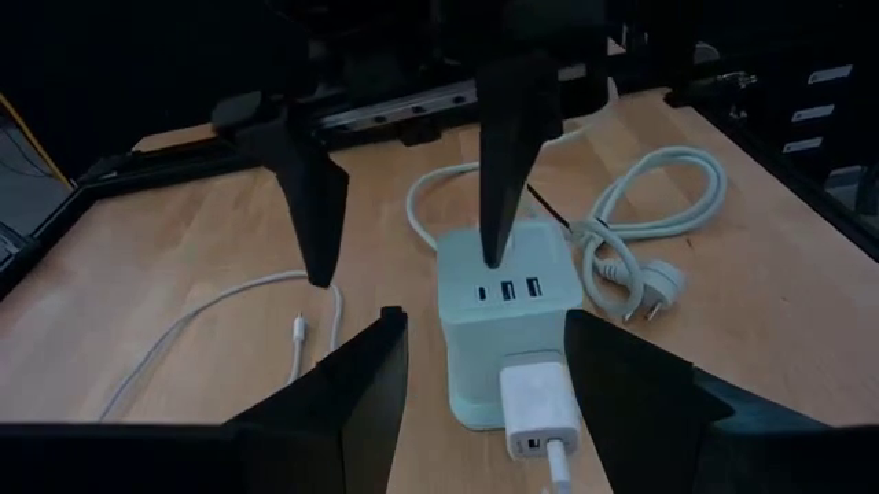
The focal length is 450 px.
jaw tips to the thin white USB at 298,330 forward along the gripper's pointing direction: 19.4 cm
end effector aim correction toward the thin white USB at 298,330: 11.8 cm to the left, 11.2 cm down
